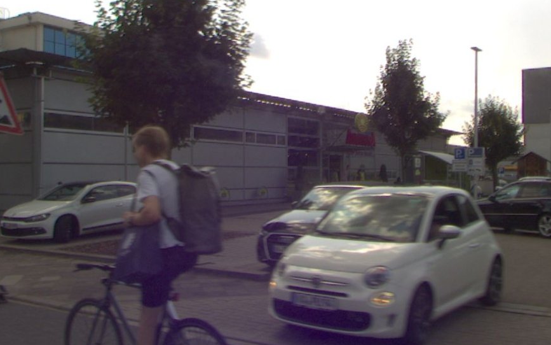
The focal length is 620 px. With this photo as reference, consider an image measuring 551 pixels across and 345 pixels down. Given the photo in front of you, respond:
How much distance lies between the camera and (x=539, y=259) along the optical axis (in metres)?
11.6

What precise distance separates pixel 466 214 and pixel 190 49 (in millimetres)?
8062

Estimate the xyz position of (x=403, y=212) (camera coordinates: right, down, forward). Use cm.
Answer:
(175, 53, 853)

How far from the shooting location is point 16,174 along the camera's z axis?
2062 cm

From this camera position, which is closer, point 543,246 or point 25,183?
point 543,246

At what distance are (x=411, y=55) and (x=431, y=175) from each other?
1500cm

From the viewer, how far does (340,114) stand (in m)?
36.4

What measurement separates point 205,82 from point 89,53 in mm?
2876

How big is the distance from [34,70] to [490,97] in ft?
99.4

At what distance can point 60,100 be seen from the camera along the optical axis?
68.0ft

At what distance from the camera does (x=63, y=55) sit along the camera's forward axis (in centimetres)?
1880

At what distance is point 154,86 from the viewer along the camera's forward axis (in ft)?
42.4

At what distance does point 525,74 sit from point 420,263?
6017 centimetres

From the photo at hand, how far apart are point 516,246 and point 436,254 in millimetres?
8222

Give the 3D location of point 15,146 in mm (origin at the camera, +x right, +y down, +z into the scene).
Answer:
(-8639, -834, 20642)

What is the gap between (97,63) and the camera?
13783mm

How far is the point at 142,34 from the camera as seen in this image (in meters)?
14.3

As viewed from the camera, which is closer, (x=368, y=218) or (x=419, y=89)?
(x=368, y=218)

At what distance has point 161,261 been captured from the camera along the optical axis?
3.59 m

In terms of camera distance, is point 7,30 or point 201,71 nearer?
point 201,71

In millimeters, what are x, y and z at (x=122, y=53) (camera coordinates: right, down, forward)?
(-3184, -2374, 12870)

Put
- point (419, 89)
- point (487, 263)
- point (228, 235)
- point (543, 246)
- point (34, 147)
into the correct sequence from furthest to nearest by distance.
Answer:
point (419, 89) > point (34, 147) > point (543, 246) > point (487, 263) > point (228, 235)

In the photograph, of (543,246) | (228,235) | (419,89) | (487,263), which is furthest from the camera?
(419,89)
